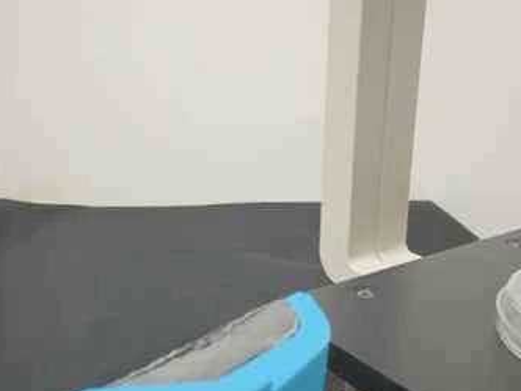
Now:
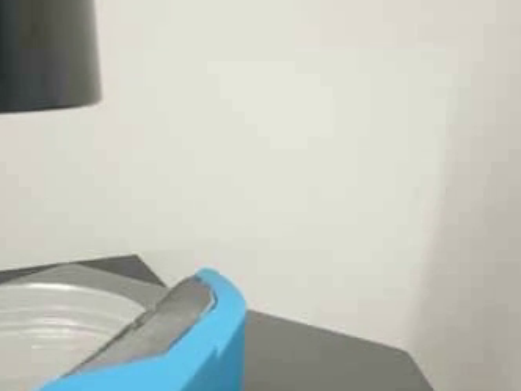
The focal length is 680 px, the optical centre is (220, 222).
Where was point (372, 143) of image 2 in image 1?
out of view
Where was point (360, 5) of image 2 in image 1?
out of view
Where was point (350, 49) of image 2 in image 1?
out of view
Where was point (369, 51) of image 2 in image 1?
out of view
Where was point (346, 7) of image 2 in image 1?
out of view
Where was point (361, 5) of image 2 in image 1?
out of view
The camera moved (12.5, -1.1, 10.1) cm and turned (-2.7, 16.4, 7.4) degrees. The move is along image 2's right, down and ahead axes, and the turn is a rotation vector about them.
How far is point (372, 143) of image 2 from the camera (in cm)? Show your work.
Match in image 1: out of view, so can't triangulate
Estimated depth: about 59.4 cm
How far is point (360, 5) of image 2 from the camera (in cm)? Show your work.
Match in image 1: out of view, so can't triangulate
Estimated depth: about 55.5 cm
